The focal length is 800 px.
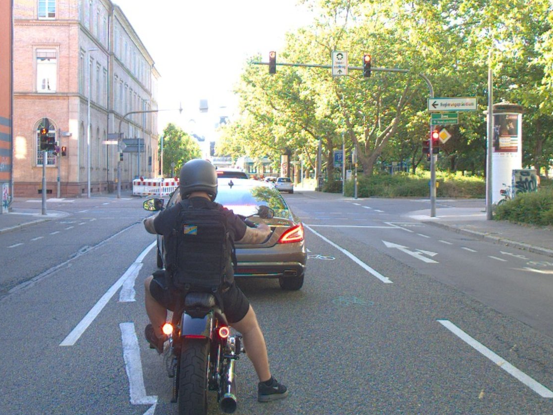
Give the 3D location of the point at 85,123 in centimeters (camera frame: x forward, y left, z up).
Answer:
(5035, 1218, 507)

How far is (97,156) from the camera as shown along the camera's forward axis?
54489 millimetres

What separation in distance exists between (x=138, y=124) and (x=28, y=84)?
3133cm

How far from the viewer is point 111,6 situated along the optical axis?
58605 mm

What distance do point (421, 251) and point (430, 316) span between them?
7935 mm

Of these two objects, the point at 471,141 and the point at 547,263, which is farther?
the point at 471,141

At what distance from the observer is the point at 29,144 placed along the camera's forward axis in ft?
155

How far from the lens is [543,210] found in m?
22.6

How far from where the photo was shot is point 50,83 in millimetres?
53177

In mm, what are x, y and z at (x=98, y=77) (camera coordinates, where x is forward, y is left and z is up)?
(55633, 12619, 8740)

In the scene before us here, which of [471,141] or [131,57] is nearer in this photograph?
[471,141]

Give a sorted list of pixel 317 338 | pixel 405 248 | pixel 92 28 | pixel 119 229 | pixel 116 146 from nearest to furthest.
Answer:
pixel 317 338
pixel 405 248
pixel 119 229
pixel 92 28
pixel 116 146

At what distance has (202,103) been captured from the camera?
51607mm

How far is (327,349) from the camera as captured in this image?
7.19m

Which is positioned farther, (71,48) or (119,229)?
(71,48)

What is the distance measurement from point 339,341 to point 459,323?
5.70 feet

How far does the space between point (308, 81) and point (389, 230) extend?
37487 mm

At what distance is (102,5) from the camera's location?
2211 inches

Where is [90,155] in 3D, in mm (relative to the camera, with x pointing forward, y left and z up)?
(48011, 11312, 2996)

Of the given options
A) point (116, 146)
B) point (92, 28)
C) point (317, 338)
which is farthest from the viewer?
point (116, 146)

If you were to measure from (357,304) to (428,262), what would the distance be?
5.16 meters

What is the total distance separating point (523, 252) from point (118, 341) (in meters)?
12.3

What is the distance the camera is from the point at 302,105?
69.2 m
